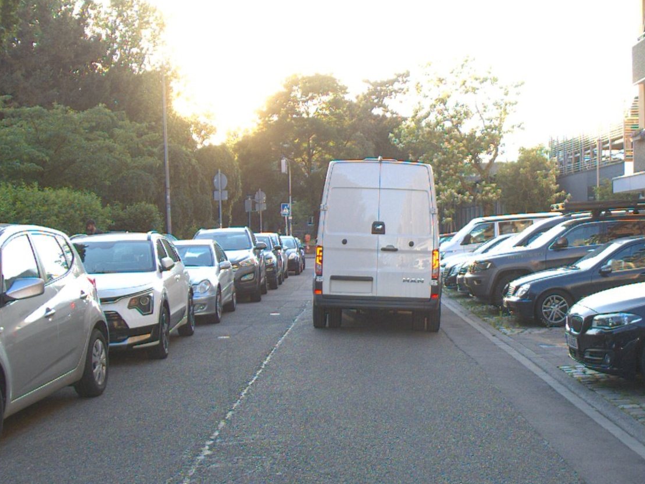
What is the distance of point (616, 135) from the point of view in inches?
2943

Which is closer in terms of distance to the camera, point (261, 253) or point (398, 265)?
point (398, 265)

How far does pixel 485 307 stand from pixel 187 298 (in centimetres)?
795

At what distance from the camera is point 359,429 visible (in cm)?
723

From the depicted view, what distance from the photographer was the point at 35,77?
1800 inches

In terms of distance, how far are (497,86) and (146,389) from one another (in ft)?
183

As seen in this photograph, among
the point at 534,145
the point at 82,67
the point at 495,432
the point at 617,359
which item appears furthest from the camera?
the point at 534,145

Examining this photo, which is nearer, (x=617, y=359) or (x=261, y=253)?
(x=617, y=359)

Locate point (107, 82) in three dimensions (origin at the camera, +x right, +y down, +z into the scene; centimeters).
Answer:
(-1089, -775, 4854)

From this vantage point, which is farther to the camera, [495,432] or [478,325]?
[478,325]

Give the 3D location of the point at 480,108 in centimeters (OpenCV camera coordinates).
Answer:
(1058, -850, 6247)

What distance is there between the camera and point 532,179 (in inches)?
2559

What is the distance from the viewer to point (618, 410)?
8214 mm

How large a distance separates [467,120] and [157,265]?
49.9 meters

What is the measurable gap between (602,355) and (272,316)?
9262 mm

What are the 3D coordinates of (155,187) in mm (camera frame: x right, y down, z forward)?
(-7416, -2303, 42395)

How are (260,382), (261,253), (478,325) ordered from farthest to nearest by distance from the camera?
1. (261,253)
2. (478,325)
3. (260,382)

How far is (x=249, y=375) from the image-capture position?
10.1 m

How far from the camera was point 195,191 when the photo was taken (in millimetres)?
43951

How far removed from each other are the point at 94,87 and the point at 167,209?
872cm

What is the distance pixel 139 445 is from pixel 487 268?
12.2m

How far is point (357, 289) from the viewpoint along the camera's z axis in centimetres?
1403

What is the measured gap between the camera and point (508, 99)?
62.2 meters
